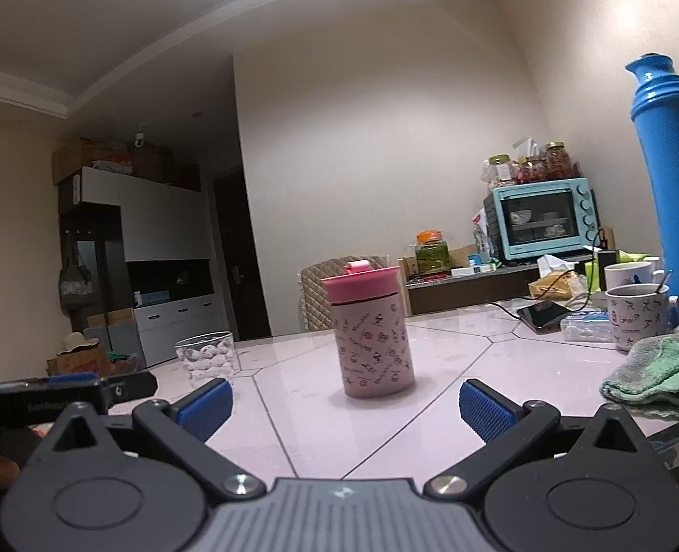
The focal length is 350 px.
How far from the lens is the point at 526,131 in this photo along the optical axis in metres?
1.465

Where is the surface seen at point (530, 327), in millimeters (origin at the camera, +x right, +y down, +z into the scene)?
(310, 80, 512)

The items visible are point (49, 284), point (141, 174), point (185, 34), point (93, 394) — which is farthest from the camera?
point (141, 174)

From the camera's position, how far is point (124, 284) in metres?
2.322

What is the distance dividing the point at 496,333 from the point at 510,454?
536 mm

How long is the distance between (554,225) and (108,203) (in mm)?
2755

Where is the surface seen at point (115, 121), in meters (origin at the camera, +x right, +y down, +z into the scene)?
(-1.695, -1.205, 2.105)

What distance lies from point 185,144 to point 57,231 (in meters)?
1.431

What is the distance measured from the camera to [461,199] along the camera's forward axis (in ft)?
5.123

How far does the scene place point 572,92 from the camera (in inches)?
42.63

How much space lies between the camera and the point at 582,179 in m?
1.148

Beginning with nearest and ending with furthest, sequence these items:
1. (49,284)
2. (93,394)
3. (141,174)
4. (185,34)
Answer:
(93,394), (185,34), (49,284), (141,174)

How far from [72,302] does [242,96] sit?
5.965 ft

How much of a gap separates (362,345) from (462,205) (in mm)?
1367

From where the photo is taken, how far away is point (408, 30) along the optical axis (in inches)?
62.20

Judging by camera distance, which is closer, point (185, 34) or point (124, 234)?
point (185, 34)

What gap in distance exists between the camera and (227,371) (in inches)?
18.01

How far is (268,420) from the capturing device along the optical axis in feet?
1.189

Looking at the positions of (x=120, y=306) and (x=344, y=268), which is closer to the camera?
(x=344, y=268)

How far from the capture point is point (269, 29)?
1689 millimetres

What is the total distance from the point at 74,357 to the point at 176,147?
207.1 centimetres

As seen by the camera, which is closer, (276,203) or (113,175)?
(276,203)

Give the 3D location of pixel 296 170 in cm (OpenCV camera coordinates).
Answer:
(-22.1, -54.1, 176.0)
